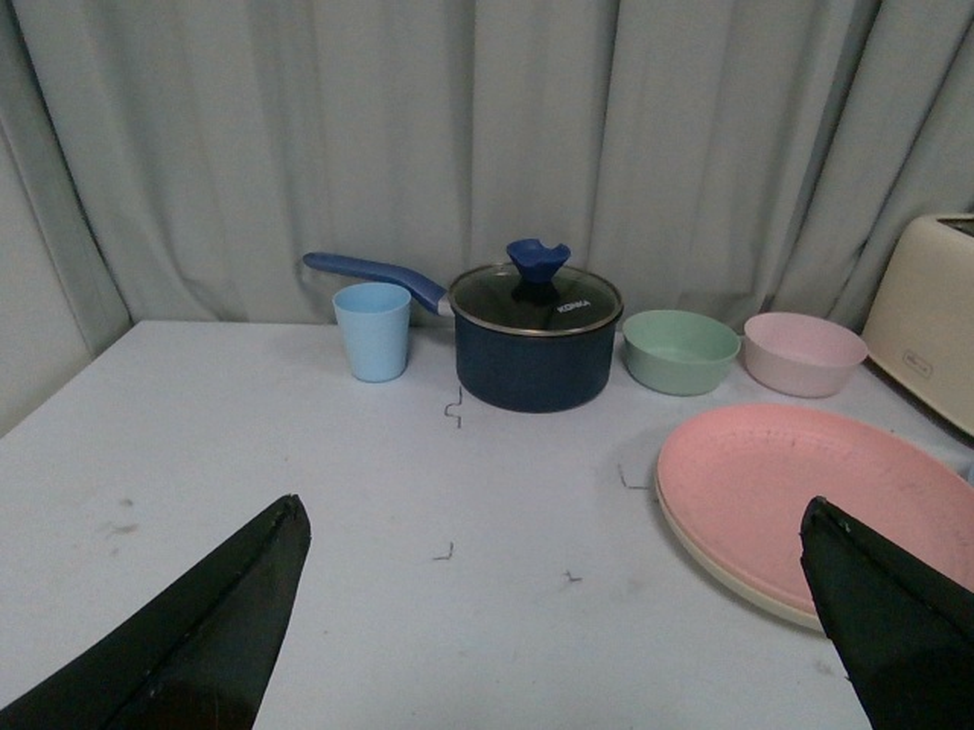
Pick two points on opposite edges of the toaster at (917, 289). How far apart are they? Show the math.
Actual span ≈ 18.0 cm
Edges: (917, 219), (917, 397)
Apparent span = 397 − 219 = 178 px
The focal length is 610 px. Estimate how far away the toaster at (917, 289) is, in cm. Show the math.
Distance from the camera = focal length × actual span / apparent span = 610 × 18.0 / 178 = 61.7 cm
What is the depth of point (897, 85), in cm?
55.4
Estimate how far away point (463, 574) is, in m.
0.411
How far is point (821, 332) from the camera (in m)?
0.667
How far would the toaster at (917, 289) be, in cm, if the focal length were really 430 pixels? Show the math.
Distance from the camera = focal length × actual span / apparent span = 430 × 18.0 / 178 = 43.5 cm
